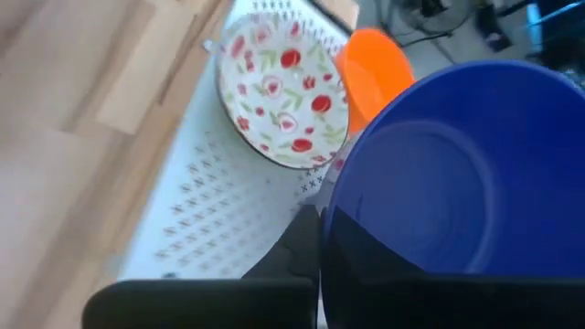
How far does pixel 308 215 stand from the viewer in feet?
0.311

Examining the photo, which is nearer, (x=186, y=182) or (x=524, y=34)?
(x=186, y=182)

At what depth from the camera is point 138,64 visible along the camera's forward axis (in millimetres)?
361

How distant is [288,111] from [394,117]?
6.12 inches

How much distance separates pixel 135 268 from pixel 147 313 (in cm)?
18.0

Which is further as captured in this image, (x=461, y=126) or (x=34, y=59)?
(x=34, y=59)

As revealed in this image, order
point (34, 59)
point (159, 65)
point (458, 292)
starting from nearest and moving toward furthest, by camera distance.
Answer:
point (458, 292), point (34, 59), point (159, 65)

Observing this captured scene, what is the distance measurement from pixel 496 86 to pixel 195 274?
20.7cm

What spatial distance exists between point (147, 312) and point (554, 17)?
3.814 meters

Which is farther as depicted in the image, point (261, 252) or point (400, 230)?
point (261, 252)

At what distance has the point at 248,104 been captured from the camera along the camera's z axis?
258mm

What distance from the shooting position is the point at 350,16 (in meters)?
0.620

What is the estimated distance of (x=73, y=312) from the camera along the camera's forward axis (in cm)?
28.4

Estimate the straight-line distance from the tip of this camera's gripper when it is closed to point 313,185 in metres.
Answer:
0.180

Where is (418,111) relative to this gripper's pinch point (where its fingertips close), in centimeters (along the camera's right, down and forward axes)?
(4.5, -4.3, 2.1)

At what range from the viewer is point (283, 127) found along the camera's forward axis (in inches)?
10.51

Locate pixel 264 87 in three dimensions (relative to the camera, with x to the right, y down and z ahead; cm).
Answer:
(-2.4, -7.3, 27.2)

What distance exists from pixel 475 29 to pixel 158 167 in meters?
3.589

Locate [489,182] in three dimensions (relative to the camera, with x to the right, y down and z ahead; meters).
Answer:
(0.104, 0.008, 0.155)

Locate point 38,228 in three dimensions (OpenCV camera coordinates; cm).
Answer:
(-24.0, 5.8, 28.1)

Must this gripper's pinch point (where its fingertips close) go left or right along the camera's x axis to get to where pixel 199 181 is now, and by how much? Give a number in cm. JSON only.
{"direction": "left", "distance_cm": 7.9}

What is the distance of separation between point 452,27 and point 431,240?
3.108 metres

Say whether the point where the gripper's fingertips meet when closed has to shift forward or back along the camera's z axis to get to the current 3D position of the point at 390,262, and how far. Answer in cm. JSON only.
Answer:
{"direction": "back", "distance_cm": 4.4}

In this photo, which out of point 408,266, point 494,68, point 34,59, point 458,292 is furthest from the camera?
point 34,59

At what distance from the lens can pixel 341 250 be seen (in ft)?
0.239

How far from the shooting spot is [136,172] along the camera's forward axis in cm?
33.9

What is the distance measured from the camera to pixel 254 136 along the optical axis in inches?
9.62
